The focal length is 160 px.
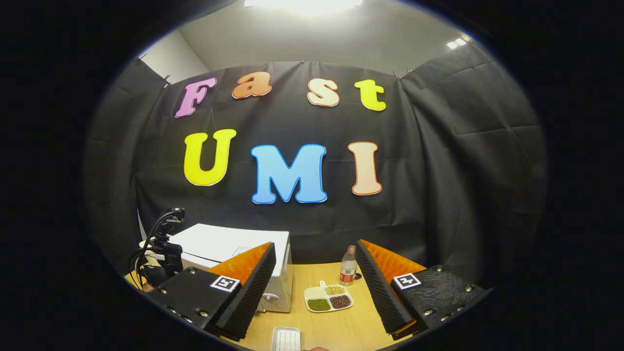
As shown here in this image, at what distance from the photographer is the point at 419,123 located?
730 millimetres

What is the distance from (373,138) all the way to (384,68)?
0.771 metres

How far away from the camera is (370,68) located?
2.663 feet

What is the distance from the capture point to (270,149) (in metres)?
0.717

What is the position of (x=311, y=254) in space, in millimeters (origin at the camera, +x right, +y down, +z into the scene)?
(-7, 444, 715)

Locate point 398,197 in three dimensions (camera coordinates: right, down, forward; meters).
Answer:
(0.465, 0.120, 0.761)

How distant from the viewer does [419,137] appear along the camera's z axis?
74.8 centimetres

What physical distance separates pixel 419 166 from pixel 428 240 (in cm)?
49.3

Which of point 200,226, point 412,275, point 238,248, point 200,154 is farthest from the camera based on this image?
point 200,154

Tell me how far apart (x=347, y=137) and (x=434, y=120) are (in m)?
0.551

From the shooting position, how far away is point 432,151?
0.662 m

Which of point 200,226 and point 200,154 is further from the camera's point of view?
point 200,154

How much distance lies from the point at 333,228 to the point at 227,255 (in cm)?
52.7

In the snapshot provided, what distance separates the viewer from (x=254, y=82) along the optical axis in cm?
70.3

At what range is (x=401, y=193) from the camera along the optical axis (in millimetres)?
760

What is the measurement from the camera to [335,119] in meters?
0.764

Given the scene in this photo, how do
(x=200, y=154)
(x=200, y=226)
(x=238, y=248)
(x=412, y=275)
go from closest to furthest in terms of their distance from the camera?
(x=412, y=275) < (x=238, y=248) < (x=200, y=226) < (x=200, y=154)

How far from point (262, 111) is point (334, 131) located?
0.396 meters

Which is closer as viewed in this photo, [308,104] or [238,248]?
[238,248]

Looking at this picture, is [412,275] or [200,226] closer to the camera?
[412,275]

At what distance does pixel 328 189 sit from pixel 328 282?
0.488 metres

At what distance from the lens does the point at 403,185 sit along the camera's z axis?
76.4 cm

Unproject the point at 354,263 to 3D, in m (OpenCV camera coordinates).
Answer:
(0.154, 0.362, 0.492)
